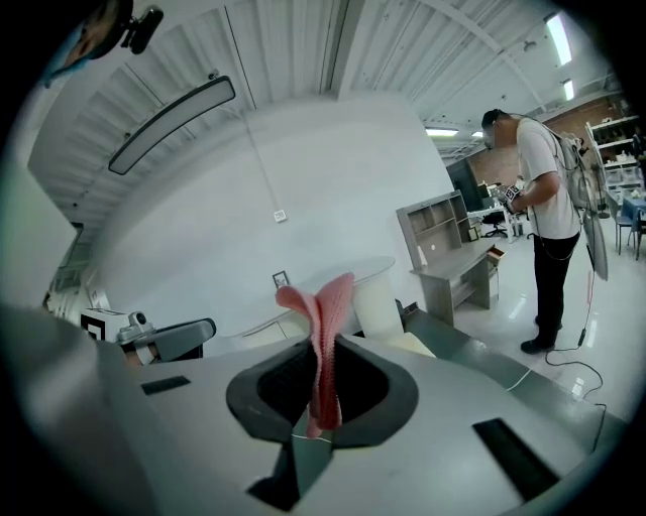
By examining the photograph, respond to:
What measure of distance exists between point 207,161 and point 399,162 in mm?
1948

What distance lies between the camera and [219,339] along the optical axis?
1.249m

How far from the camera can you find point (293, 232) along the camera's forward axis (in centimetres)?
126.7

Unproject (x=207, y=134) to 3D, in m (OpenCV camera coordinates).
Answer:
(-1.228, -1.312, 1.106)

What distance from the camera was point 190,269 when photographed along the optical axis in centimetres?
118.2

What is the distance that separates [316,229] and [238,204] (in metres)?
0.730

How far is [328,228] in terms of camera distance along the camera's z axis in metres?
1.296

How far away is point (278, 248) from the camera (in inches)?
49.62

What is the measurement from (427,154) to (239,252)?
2284 millimetres

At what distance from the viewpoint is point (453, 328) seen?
96.2 centimetres

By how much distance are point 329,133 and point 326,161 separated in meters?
0.343

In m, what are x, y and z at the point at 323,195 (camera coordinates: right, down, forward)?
(0.000, -0.556, 1.278)

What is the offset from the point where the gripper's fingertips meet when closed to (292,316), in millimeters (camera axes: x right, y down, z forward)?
(-192, 322, 816)

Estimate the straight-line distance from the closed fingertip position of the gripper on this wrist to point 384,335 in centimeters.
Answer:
100.8

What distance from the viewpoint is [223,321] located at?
124.0cm

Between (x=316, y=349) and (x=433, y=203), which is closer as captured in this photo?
(x=316, y=349)

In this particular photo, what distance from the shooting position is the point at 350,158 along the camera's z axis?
4.232 feet

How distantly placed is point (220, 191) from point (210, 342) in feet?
4.899

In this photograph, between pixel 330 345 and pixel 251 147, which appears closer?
pixel 330 345

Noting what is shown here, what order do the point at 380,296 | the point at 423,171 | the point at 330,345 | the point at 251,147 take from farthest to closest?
the point at 423,171 → the point at 251,147 → the point at 380,296 → the point at 330,345

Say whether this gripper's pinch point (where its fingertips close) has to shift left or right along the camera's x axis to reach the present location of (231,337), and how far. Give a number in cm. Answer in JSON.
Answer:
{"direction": "left", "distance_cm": 45.5}

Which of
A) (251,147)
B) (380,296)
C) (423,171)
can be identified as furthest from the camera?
(423,171)

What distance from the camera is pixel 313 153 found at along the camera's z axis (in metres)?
1.250

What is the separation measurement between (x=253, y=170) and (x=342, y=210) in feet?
2.908

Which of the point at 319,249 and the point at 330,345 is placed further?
the point at 319,249

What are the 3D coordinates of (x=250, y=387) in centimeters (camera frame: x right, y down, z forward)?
(-2.9, 5.2, 4.7)

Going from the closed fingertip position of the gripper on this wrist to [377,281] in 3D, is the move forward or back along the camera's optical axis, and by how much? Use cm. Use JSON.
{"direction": "forward", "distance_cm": 74.7}
